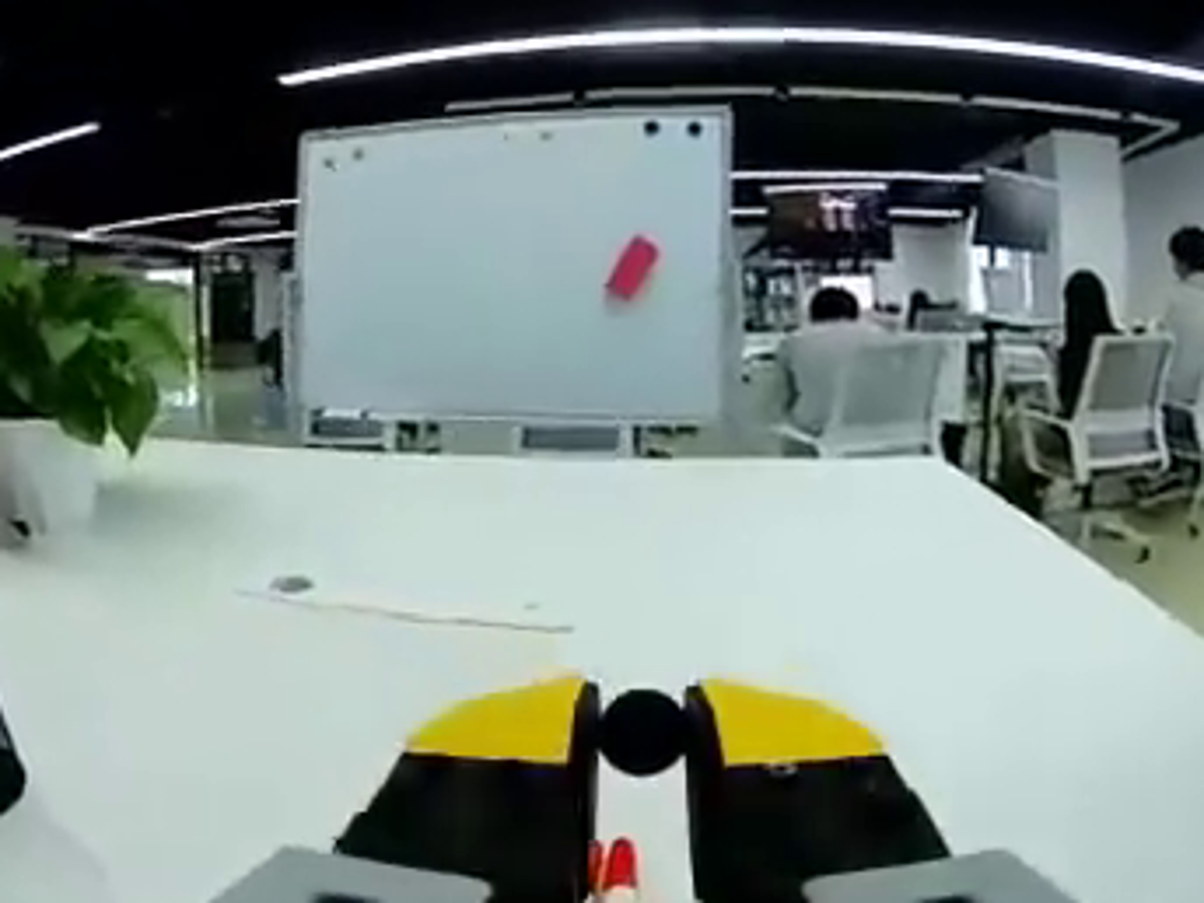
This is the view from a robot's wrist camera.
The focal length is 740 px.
Q: If you were moving the monitor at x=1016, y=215 instead, would you move it right or left, as the camera sees it, to put it dead centre?
A: Left.
Q: Suppose the monitor and a cup placed at the exact middle of the image trade positions. Which way does the monitor travel, left or right?
A: Left.
